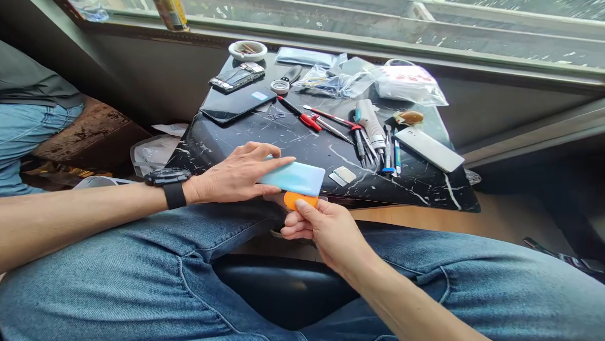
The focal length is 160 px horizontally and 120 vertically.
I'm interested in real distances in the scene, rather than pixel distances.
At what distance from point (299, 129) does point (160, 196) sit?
285 mm

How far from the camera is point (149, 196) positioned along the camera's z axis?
0.15 m

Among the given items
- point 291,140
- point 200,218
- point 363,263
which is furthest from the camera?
point 291,140

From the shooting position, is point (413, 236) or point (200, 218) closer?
point (200, 218)

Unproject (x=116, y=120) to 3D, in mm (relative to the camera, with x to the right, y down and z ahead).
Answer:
(-717, -257, 493)

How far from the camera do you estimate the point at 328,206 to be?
0.806ft

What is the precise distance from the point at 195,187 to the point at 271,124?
228 mm

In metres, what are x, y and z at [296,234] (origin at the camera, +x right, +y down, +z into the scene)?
(-0.010, 0.122, 0.233)

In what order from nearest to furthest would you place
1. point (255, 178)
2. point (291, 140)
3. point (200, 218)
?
point (255, 178)
point (200, 218)
point (291, 140)

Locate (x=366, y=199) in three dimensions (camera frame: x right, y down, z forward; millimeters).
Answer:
(108, 66, 302)

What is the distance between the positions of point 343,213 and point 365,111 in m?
0.29

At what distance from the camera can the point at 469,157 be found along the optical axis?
852mm

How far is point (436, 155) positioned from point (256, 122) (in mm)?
377

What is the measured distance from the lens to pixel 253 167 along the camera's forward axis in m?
0.22

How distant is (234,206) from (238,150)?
0.592 ft

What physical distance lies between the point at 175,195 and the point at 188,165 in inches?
4.25

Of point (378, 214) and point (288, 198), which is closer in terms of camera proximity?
point (288, 198)

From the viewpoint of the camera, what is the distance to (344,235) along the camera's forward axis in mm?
194

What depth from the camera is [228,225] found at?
280 mm

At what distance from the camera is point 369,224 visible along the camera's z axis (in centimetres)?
39.9

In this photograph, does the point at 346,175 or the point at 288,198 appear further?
the point at 346,175

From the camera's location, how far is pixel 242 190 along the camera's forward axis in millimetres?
209

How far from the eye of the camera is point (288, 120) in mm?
343
